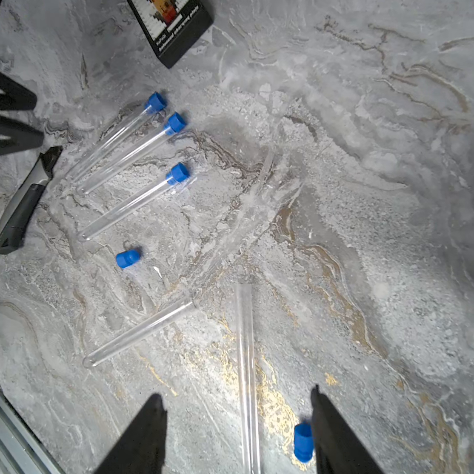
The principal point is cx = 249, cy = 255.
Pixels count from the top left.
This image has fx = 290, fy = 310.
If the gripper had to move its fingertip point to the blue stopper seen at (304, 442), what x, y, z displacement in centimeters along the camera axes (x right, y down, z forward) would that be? (4.5, 8.0, 11.3)
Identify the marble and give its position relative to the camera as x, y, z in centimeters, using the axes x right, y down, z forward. (12.4, -7.5, 21.6)
